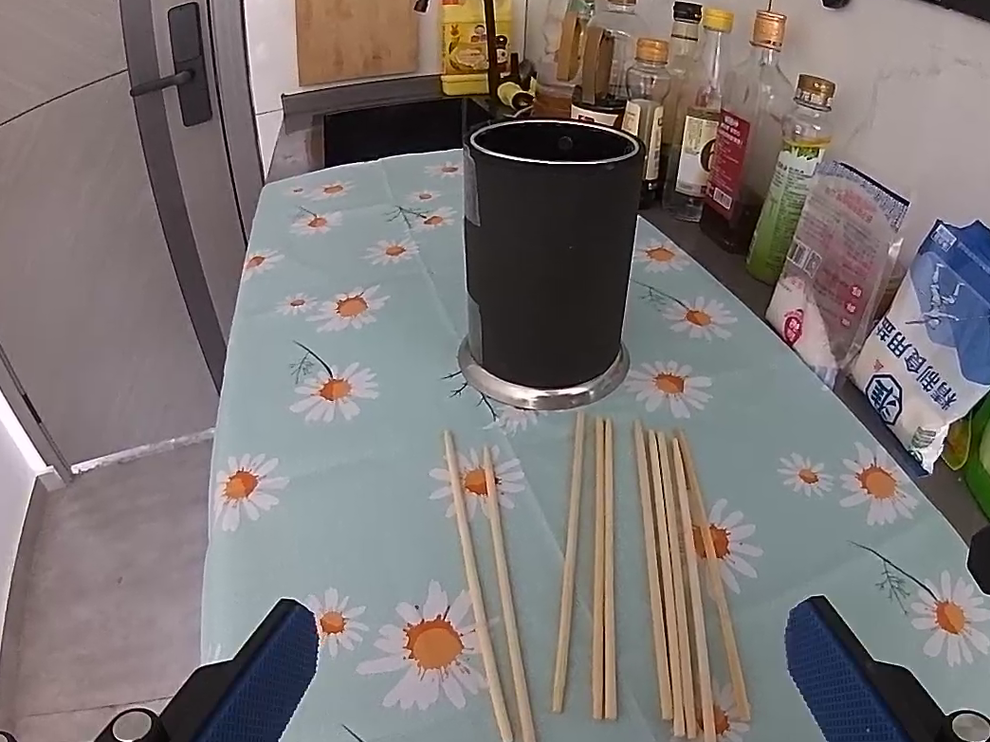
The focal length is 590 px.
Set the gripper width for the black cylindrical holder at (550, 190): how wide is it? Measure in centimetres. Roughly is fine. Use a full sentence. The black cylindrical holder at (550, 190) is roughly 10 cm across.
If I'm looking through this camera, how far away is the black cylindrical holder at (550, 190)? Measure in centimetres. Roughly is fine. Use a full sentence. Measured from the camera, the black cylindrical holder at (550, 190) is 29 cm away.
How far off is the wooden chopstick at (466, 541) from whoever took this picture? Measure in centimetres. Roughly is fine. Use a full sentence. Measured from the camera, the wooden chopstick at (466, 541) is 30 cm away.
